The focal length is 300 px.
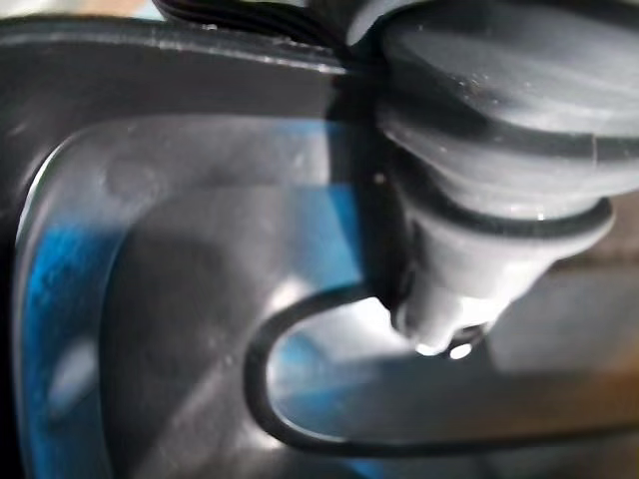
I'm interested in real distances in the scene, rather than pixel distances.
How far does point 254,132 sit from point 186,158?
0.025 m

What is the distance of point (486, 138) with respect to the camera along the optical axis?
5.3cm

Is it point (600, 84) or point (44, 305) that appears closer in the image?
point (600, 84)

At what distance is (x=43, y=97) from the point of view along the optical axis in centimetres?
6.6

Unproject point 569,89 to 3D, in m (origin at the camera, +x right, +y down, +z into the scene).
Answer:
(0.036, -0.024, 0.045)

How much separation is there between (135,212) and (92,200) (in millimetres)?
15

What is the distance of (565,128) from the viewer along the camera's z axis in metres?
0.052

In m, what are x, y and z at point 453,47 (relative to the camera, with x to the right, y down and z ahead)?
(0.021, -0.034, 0.050)

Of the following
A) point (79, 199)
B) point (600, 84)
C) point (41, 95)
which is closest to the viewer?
point (600, 84)

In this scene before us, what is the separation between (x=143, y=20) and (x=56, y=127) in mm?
41

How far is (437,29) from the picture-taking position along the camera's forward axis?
4.9 cm

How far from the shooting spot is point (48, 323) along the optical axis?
0.106 meters

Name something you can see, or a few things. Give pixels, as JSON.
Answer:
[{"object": "dark shell", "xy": [180, 298]}]

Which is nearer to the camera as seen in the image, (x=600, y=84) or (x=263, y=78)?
(x=600, y=84)

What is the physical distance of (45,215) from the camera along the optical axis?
8.7 centimetres

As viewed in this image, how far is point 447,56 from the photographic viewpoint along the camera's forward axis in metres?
0.052

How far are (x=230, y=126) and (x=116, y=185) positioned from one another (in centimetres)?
4.4

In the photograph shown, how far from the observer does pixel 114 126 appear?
8.3 cm
